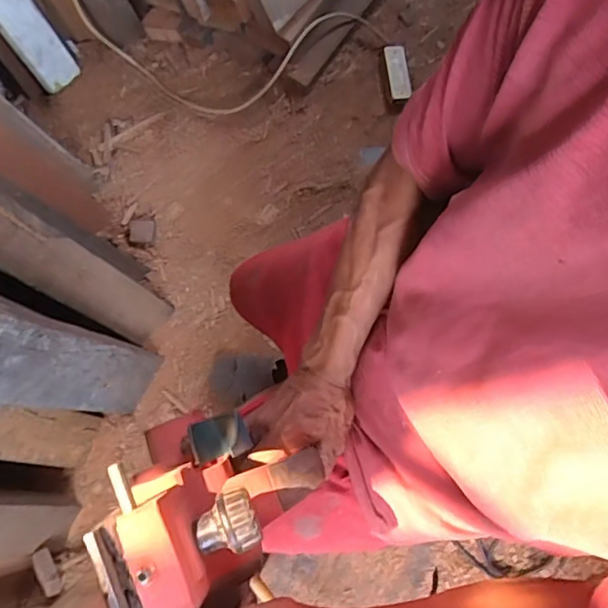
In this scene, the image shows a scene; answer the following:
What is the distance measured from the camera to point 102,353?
3.534 ft

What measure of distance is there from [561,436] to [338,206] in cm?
115.6

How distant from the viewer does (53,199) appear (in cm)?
127.7

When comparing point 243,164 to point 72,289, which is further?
point 243,164

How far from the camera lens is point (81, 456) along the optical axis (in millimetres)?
1205

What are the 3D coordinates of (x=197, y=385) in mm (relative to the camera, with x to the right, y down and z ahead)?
(-254, 194, 1313)

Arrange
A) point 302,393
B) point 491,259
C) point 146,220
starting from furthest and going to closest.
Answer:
point 146,220
point 302,393
point 491,259

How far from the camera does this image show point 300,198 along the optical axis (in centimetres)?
141.7

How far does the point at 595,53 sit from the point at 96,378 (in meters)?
1.036

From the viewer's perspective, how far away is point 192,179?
4.620 feet

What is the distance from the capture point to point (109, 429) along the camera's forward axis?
1.240 meters

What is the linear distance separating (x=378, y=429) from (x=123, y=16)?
142.2 centimetres

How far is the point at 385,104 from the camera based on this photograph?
1486 millimetres

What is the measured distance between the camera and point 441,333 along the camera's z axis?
16.12 inches

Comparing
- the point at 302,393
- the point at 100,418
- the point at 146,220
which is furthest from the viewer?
the point at 146,220

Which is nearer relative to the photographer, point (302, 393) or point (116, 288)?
point (302, 393)

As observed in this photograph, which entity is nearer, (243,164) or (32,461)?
(32,461)

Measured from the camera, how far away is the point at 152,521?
35.9 centimetres

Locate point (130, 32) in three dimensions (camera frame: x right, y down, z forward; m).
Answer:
(-0.482, -0.753, 1.523)

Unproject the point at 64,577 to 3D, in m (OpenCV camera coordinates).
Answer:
(-0.495, 0.566, 1.135)

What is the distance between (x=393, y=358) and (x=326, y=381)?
0.253 feet

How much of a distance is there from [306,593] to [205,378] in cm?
73.6

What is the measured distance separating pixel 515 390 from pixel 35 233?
2.993 ft
